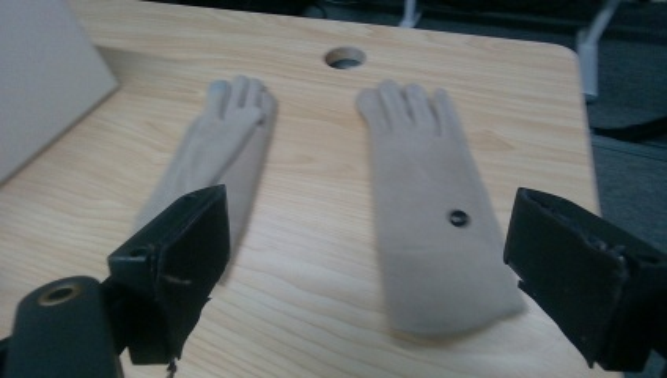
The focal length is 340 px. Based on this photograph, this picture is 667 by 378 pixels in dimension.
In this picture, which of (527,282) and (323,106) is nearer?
(527,282)

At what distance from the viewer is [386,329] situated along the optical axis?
0.211 metres

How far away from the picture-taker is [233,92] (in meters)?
0.366

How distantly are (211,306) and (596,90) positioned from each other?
155.8 centimetres

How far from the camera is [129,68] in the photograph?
420mm

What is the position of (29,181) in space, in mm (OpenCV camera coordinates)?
(-278, -6, 310)

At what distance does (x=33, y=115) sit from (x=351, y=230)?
31.9cm

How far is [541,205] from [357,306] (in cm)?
16.4

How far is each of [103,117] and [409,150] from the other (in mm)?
323

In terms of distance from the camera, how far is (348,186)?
28.3 cm

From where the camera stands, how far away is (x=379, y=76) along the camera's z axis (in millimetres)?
378

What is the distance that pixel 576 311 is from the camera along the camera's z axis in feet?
0.225

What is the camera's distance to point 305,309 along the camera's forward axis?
0.222m

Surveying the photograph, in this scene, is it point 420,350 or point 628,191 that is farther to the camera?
point 628,191

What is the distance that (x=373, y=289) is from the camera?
0.748ft

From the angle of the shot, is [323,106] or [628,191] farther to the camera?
[628,191]

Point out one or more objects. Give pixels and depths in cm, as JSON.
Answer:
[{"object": "buttoned glove", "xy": [428, 213], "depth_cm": 24.6}]

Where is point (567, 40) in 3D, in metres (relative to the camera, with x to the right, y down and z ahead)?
(1.039, -0.658, 1.505)
